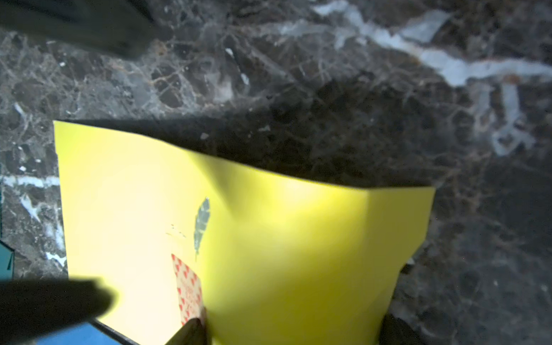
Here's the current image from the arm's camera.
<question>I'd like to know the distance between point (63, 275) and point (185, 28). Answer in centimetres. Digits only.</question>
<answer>16.3</answer>
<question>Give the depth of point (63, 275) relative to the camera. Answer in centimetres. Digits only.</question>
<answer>15.9</answer>
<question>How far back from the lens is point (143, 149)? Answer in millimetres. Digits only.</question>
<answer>123</answer>
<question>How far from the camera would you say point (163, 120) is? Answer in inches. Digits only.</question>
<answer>4.7</answer>
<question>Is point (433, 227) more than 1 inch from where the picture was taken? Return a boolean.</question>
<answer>true</answer>
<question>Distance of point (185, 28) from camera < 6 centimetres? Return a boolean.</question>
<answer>false</answer>
